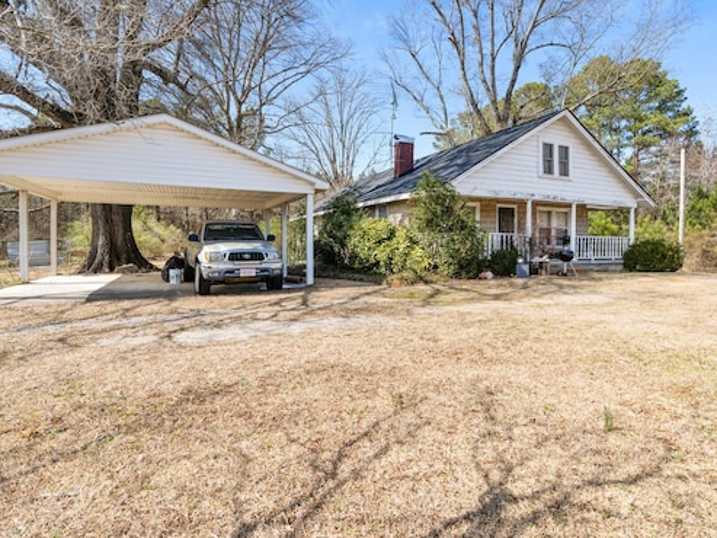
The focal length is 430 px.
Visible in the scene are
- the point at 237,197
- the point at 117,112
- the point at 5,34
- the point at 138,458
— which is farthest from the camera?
the point at 237,197

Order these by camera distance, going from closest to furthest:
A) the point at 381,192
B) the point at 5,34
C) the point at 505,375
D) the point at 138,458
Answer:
the point at 138,458, the point at 505,375, the point at 5,34, the point at 381,192

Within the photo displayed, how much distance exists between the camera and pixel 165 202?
17.2 m

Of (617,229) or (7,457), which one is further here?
(617,229)

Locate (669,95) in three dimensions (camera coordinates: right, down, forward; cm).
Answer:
(2421, -1350, 3122)

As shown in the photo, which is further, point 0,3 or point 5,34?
point 0,3

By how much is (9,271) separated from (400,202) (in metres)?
15.8

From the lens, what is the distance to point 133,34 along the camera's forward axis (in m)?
8.99

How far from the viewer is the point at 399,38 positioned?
29744 mm

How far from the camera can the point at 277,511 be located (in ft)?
7.09

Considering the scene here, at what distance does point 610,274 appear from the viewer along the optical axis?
50.3ft

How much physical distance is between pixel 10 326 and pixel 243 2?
11487mm

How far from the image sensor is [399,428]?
297 centimetres

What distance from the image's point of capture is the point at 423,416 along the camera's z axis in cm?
313

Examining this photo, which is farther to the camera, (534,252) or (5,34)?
(534,252)

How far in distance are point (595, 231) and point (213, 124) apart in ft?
63.1

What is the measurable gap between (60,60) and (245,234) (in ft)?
16.6

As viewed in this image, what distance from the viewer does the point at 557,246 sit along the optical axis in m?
16.0

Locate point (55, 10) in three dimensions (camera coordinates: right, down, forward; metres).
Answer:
(-5.39, -4.64, 8.14)

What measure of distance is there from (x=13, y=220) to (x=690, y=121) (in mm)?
47684

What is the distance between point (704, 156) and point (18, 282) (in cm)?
4259

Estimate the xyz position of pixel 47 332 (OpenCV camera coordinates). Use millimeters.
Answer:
(-4306, 879, 6390)

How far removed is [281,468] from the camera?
2533 millimetres
